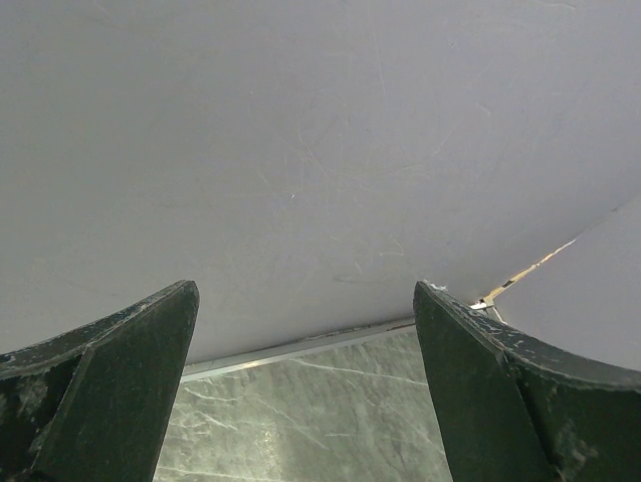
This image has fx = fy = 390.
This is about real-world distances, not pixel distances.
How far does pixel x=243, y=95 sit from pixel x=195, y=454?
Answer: around 348 millimetres
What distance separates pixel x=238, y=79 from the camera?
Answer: around 168 millimetres
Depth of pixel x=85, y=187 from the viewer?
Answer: around 187 millimetres
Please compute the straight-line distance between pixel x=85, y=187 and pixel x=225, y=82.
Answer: around 86 millimetres
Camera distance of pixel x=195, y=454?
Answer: around 375 millimetres
